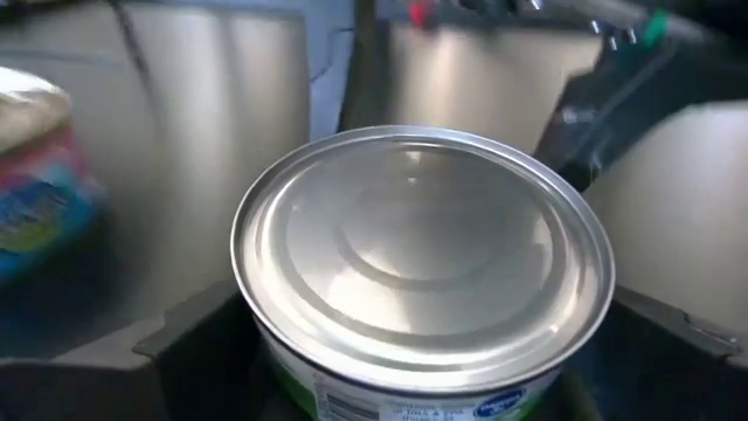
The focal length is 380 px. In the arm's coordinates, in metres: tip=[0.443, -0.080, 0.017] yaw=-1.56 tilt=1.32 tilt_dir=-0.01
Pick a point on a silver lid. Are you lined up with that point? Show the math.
Silver lid: pixel (421, 257)
Spot straight below the gripper: (412, 280)
Offset right in the image ≈ -0.003 m
Offset up in the image ≈ -0.018 m, after correcting for the viewing angle (in raw pixels, the point is above the landing spot)
Image right, in the arm's axes = (cos(yaw), sin(yaw)) = (cos(-1.56), sin(-1.56)) = (0.011, -1.000)
Image up, in the arm's axes = (-sin(yaw), cos(yaw)) = (1.000, 0.011)
Move = offset right · image right + offset up · image up = -0.003 · (0.011, -1.000) + (-0.018) · (1.000, 0.011) = (-0.018, 0.003) m
Goal = tip + move = (0.443, -0.080) + (-0.018, 0.003) = (0.425, -0.077) m
Length of the move = √((-0.018)² + 0.003²) = 0.018 m
Lined up (within 0.02 m)? 0.018 < 0.02, so yes
